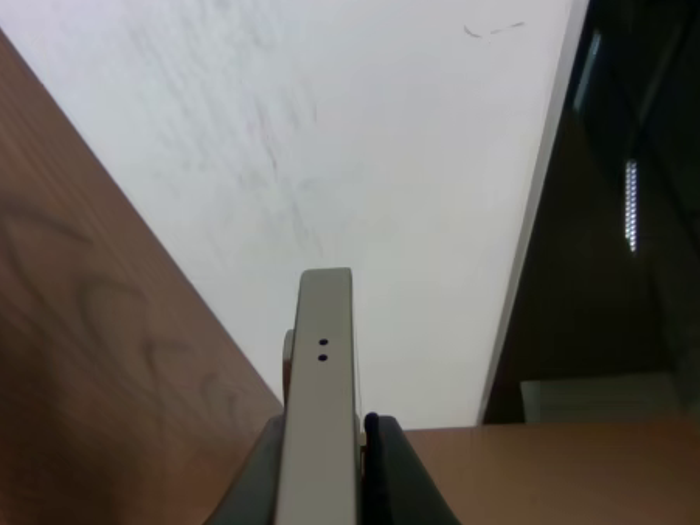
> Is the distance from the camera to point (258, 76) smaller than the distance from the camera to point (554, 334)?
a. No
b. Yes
b. Yes
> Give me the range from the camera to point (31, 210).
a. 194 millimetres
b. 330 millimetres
b. 330 millimetres
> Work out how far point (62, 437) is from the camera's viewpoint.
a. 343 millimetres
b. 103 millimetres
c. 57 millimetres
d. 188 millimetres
a. 343 millimetres
